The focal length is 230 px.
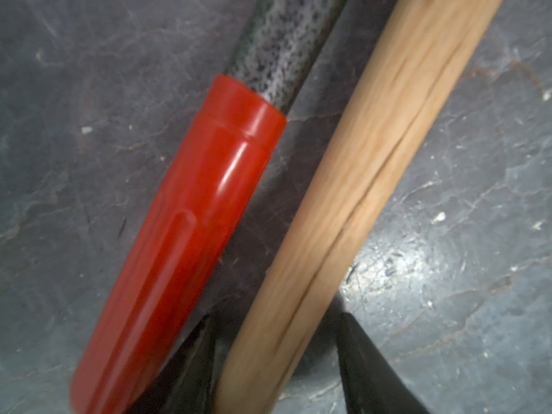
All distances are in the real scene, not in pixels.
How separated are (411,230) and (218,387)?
0.089m

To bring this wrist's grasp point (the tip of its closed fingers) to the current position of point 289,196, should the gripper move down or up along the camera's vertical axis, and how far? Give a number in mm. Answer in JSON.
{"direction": "up", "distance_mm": 52}

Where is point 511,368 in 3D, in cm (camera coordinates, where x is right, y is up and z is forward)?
(10.4, -6.7, 10.4)

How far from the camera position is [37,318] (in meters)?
0.095

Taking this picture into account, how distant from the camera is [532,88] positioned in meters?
0.087

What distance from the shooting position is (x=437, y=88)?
62 millimetres

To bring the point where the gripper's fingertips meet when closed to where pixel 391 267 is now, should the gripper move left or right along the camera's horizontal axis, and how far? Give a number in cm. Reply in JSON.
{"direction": "right", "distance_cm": 4.7}

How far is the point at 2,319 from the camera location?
0.095 m

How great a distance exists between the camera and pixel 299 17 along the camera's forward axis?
64 mm

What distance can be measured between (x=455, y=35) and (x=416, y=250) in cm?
6.9

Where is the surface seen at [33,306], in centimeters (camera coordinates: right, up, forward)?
(-9.9, -3.8, 9.5)

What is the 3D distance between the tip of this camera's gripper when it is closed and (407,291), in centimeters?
5.7

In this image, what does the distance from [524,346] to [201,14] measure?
0.599ft

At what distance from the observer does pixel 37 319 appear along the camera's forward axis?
9.5 centimetres

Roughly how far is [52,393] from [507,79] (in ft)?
0.717

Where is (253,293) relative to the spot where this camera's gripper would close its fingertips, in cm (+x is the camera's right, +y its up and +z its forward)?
(-0.9, 1.5, -0.1)

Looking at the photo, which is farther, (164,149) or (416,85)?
(164,149)

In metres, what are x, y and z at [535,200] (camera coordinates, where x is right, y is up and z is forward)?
(0.105, 0.002, 0.093)

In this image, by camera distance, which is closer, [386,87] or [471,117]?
[386,87]

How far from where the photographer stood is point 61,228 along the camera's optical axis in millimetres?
90

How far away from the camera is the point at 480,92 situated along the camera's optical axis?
3.40 inches

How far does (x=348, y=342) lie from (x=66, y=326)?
11.3 cm

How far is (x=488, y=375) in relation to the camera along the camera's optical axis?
0.342 ft

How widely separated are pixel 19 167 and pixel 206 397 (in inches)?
4.20

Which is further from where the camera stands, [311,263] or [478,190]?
[478,190]
